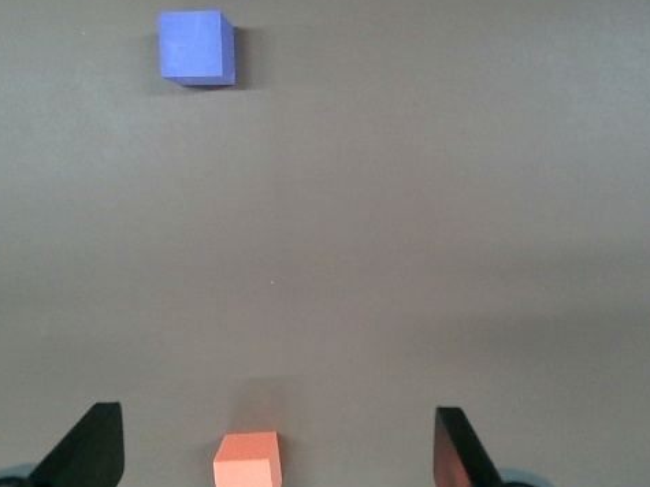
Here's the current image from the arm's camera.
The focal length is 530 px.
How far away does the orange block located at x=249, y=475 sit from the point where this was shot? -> The camera is 22.1 in from the orange block located at x=249, y=475.
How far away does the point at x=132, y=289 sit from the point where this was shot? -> The camera is 23.3 in from the point at x=132, y=289.
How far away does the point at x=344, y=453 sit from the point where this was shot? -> The camera is 24.3 in from the point at x=344, y=453.
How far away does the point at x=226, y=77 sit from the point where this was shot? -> The camera is 20.2 in from the point at x=226, y=77.
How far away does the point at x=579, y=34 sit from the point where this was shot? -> The camera is 21.1 in from the point at x=579, y=34.
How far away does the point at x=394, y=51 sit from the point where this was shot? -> The camera is 21.4 in from the point at x=394, y=51.
